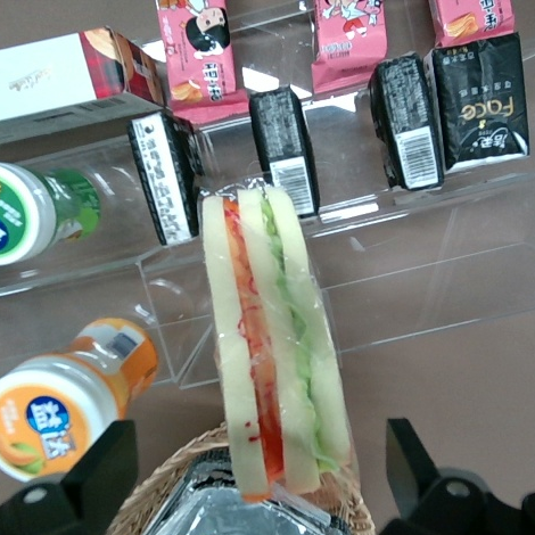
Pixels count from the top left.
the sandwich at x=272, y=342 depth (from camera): 18.8 cm
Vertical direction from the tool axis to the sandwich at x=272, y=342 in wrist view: up
